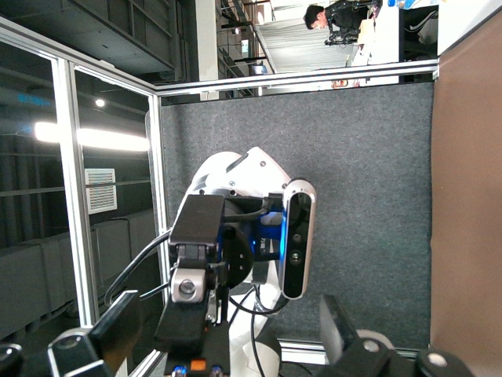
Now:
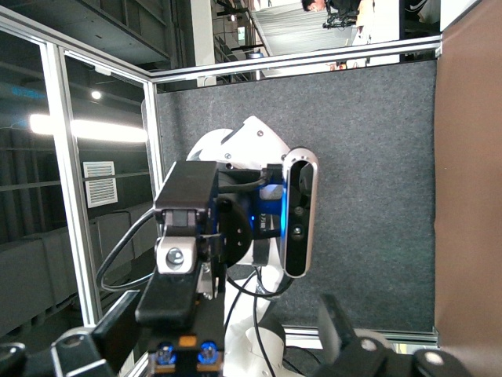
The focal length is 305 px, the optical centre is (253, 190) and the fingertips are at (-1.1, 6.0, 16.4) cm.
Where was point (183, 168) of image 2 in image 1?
[193, 203]
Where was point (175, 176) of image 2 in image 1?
[186, 211]
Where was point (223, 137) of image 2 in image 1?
[228, 165]
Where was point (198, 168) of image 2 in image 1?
[207, 203]
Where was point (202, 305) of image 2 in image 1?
[210, 331]
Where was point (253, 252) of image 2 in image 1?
[253, 271]
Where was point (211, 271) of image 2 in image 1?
[216, 295]
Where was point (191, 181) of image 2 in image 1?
[201, 216]
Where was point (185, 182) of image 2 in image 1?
[196, 218]
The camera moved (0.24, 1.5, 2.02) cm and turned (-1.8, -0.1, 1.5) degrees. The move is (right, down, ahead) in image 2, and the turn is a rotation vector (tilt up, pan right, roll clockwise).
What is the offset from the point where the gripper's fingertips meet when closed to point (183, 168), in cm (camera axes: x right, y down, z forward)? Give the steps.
Match in image 1: (193, 203)
Lens distortion: small
With the camera's turn undone = (193, 203) rotated by (1.8, 0.1, -1.5) degrees = (194, 195)
Disparity in y = 195 - 168 = 27 px
Pixels from centre = 195 - 190 = 5 px
Depth = (focal length × move down - pixels from centre × move ahead) / disparity = (305 × 1.5 - 5 × 2.02) / 27 = (457.5 - 10.1) / 27 = 447.4 / 27 = 16.6 cm
Right of the camera = (x - centre x) × depth / focal length = (183 - 253) × 16.6 / 305 = -3.8 cm
Down from the camera = (y - centre y) × depth / focal length = (168 - 190) × 16.6 / 305 = -1.2 cm
From the fingertips = (right, down, depth) - fingertips = (-3.8, -1.2, 16.6) - (-1.1, 6.0, 16.4) = (-2.7, -7.2, 0.2) cm
Between the fingers? no
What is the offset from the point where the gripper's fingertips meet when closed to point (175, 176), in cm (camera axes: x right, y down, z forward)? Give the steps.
Match in image 1: (186, 211)
Lens distortion: small
With the camera's turn undone = (186, 211) rotated by (1.8, 0.1, -1.5) degrees = (187, 203)
Disparity in y = 203 - 176 = 27 px
Pixels from centre = 203 - 190 = 13 px
Depth = (focal length × move down - pixels from centre × move ahead) / disparity = (305 × 1.5 - 13 × 2.02) / 27 = (457.5 - 26.26) / 27 = 431.24 / 27 = 16.0 cm
Right of the camera = (x - centre x) × depth / focal length = (175 - 253) × 16.0 / 305 = -4.1 cm
Down from the camera = (y - centre y) × depth / focal length = (176 - 190) × 16.0 / 305 = -0.7 cm
From the fingertips = (right, down, depth) - fingertips = (-4.1, -0.7, 16.0) - (-1.1, 6.0, 16.4) = (-3.0, -6.7, -0.4) cm
Between the fingers? no
